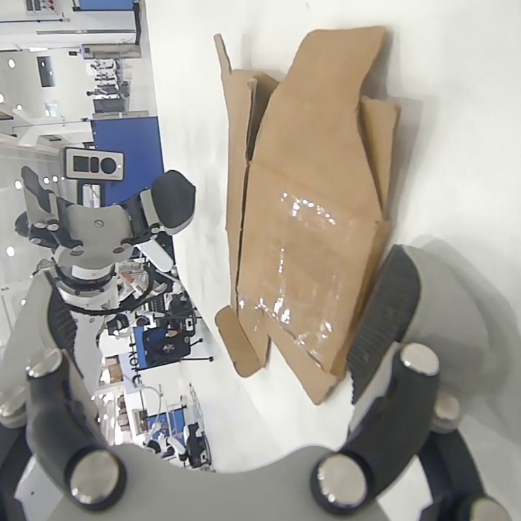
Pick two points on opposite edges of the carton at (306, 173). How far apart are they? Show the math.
Actual size: about 17.3 cm
Edges: (306, 36), (307, 394)
Size in the image = sqrt((307 - 306)^2 + (394 - 36)^2) = 358 px
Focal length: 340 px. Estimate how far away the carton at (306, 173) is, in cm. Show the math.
Depth = focal length * actual size / size in the image = 340 * 17.3 / 358 = 16.4 cm
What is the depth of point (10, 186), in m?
6.335
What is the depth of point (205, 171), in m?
0.352
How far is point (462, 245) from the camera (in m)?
0.095
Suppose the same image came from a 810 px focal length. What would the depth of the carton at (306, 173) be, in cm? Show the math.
Depth = focal length * actual size / size in the image = 810 * 17.3 / 358 = 39.1 cm
